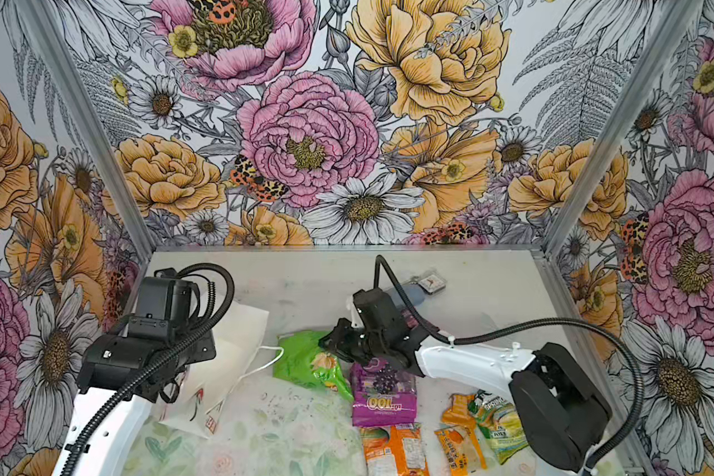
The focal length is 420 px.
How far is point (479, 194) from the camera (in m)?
1.139
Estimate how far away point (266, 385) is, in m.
0.953
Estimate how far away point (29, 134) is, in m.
0.778
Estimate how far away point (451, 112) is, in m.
0.964
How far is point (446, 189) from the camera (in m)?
1.122
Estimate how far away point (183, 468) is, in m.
0.836
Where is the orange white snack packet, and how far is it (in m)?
(396, 459), 0.815 m
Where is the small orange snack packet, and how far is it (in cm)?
(460, 443), 86.2 cm
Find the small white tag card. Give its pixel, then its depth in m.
(431, 283), 1.125 m
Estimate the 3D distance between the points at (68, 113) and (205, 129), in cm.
27.7
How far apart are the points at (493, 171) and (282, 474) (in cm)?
87.5
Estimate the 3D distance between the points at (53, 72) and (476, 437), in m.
1.129
